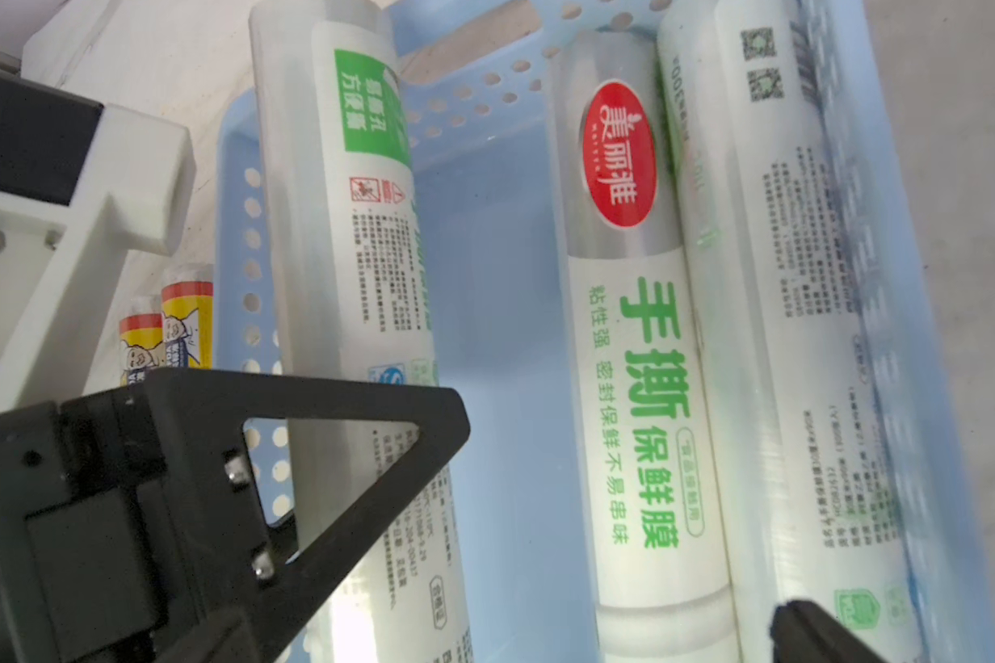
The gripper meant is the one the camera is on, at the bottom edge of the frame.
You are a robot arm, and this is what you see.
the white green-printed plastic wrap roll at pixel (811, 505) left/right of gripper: Right
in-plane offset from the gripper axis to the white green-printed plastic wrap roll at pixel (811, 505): Right 84 millimeters / down 22 millimeters
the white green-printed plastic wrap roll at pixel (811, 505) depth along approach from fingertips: 53 millimeters
